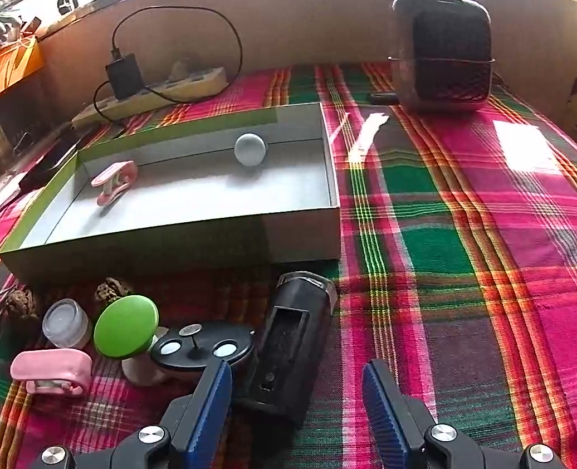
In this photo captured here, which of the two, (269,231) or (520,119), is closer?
(269,231)

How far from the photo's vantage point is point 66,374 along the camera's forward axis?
12.7cm

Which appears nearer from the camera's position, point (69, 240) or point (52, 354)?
point (52, 354)

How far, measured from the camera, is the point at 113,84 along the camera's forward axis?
0.452 meters

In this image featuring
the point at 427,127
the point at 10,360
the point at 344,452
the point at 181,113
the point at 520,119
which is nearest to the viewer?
the point at 344,452

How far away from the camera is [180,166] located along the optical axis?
0.946 ft

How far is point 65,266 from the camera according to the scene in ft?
0.621

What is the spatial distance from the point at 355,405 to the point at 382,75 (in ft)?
1.525

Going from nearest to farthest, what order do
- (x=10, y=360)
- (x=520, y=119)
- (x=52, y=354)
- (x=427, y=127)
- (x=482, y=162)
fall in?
(x=52, y=354) → (x=10, y=360) → (x=482, y=162) → (x=427, y=127) → (x=520, y=119)

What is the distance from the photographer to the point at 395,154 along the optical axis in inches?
10.41

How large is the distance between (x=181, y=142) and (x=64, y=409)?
234 millimetres

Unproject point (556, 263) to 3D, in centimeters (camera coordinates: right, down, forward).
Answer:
(16.3, 1.1, 16.2)

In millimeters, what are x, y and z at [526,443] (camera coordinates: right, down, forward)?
(98, 81, 95)

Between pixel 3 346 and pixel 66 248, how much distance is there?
0.090 m

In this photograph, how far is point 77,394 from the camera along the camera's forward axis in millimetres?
135

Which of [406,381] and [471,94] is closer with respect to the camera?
[406,381]

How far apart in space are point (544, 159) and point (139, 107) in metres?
0.517

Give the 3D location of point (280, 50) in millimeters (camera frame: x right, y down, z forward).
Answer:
(-13, -312, 521)

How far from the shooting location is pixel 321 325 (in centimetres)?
13.7

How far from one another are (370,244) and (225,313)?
88mm

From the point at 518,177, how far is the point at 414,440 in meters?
0.248

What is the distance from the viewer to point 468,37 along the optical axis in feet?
0.880

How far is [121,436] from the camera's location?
121 millimetres
